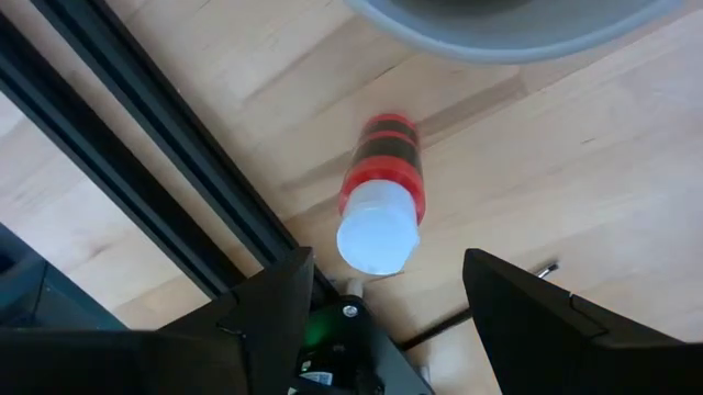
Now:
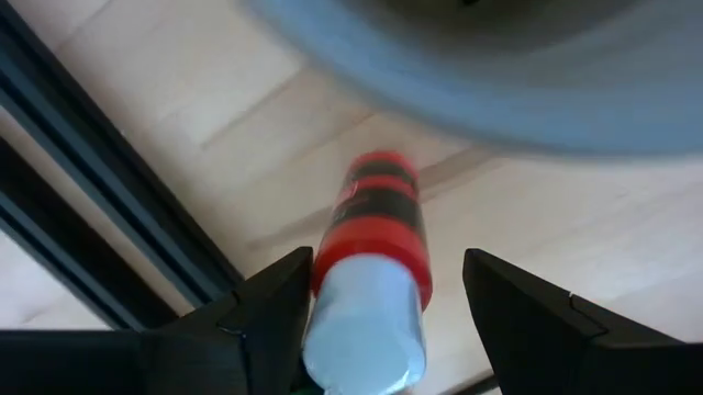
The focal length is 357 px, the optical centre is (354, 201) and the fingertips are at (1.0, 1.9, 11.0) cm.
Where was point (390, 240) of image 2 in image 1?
[398, 171]
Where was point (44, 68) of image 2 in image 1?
[118, 34]
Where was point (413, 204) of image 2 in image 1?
[414, 151]
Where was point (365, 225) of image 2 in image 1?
[378, 161]
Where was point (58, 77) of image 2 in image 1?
[128, 43]
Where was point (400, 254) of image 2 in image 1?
[404, 181]
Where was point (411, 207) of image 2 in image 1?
[412, 153]
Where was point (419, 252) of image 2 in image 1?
[418, 183]
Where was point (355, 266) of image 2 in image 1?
[371, 186]
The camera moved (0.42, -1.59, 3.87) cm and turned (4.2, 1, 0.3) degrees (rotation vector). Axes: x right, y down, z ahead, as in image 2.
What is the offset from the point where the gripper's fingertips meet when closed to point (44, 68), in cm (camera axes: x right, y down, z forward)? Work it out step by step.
Match in image 1: (118, 34)
Lens distortion: small
Without the rotation = (118, 34) rotated by (-4.2, -1, -0.3) degrees = (116, 64)
Disparity in x = 116 - 44 = 72 px
Pixels from centre = 116 - 354 = -238 px
Depth = (focal length * move right - pixels from centre * move ahead) / disparity = (357 * 0.42 - (-238) * 3.87) / 72 = (149.94 - (-921.06)) / 72 = 1071 / 72 = 14.9 cm
Right of the camera ≈ -13.1 cm
Down from the camera ≈ -5.6 cm
From the fingertips = (right, down, depth) - fingertips = (-13.1, -5.6, 14.9) - (1.0, 1.9, 11.0) = (-14.1, -7.5, 3.9) cm
Would the fingertips close on that exact spot? no
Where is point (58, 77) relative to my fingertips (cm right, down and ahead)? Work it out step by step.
Match in image 1: (128, 43)
Lens distortion: small
Without the rotation = (128, 43) rotated by (-4.2, -1, -0.3) degrees = (125, 73)
Disparity in x = 125 - 58 = 67 px
Pixels from centre = 125 - 354 = -229 px
Depth = (focal length * move right - pixels from centre * move ahead) / disparity = (357 * 0.42 - (-229) * 3.87) / 67 = (149.94 - (-886.23)) / 67 = 1036.17 / 67 = 15.5 cm
Right of the camera ≈ -13.0 cm
Down from the camera ≈ -5.5 cm
From the fingertips = (right, down, depth) - fingertips = (-13.0, -5.5, 15.5) - (1.0, 1.9, 11.0) = (-14.0, -7.4, 4.5) cm
Would the fingertips close on that exact spot? no
